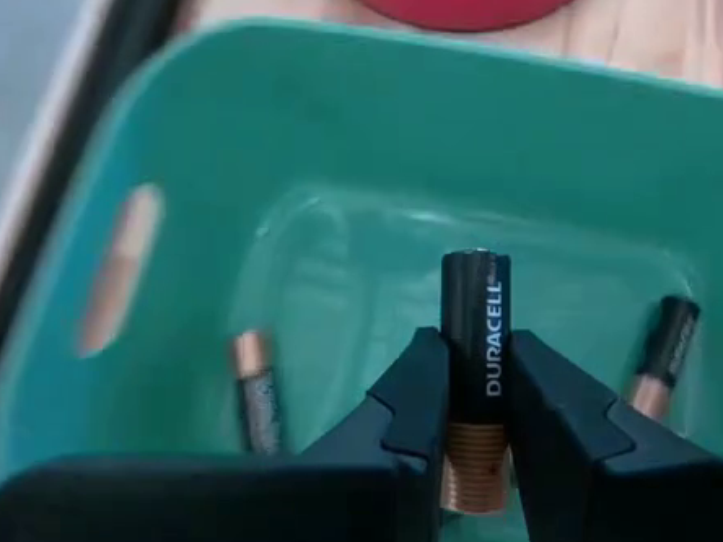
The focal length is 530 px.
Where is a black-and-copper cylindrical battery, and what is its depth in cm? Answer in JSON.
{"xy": [477, 285], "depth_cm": 9.6}
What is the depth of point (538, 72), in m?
0.14
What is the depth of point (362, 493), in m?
0.04
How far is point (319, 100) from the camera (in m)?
0.17
